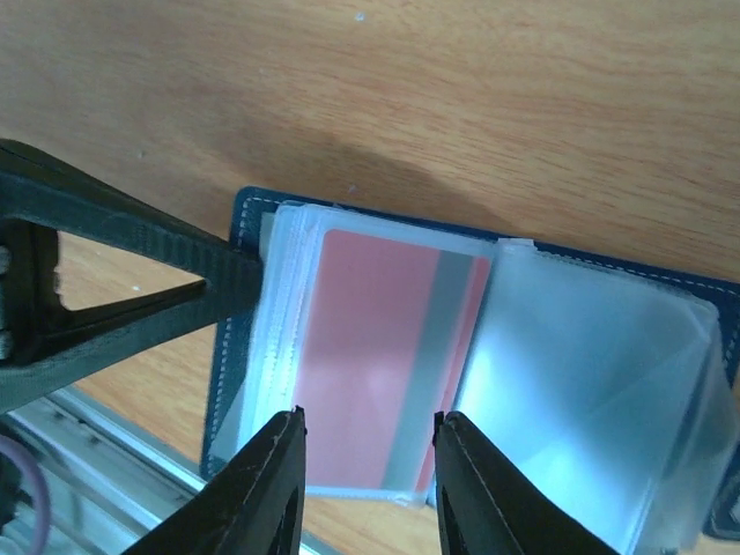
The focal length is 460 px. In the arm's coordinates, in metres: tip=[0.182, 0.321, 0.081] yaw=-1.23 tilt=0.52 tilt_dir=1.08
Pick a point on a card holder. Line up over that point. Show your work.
Card holder: pixel (256, 202)
Going straight down, the gripper lands at: (432, 367)
Error right in the image ≈ -0.047 m
Error up in the image ≈ 0.052 m
Image right, in the arm's axes = (cos(yaw), sin(yaw)) = (cos(-1.23), sin(-1.23)) = (0.334, -0.942)
Image up, in the arm's axes = (-sin(yaw), cos(yaw)) = (0.942, 0.334)
Move = error right × image right + error up × image up = -0.047 × (0.334, -0.942) + 0.052 × (0.942, 0.334) = (0.033, 0.062) m
Goal = tip + move = (0.182, 0.321) + (0.033, 0.062) = (0.215, 0.383) m
Distance to move = √(0.033² + 0.062²) = 0.070 m
Lined up already (within 0.02 m)? 0.070 ≥ 0.02, so no
